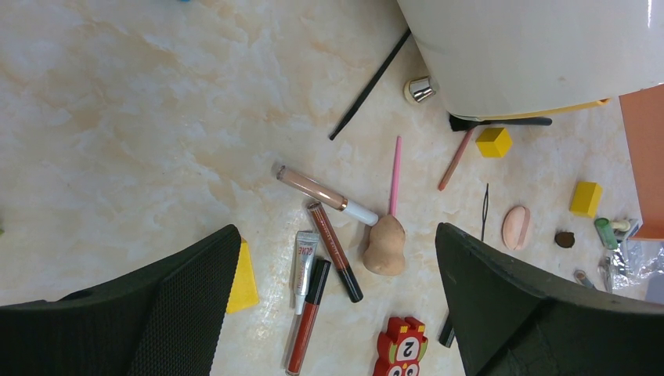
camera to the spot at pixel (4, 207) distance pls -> about 0.197 m
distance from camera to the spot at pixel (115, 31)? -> about 0.215 m
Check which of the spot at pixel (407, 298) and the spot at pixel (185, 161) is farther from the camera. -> the spot at pixel (407, 298)
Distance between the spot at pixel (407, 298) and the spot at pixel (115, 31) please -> about 0.344 m
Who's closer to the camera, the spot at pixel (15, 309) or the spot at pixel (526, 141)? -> the spot at pixel (15, 309)
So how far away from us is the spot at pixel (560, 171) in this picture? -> about 0.494 m
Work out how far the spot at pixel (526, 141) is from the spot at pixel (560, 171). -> about 0.098 m
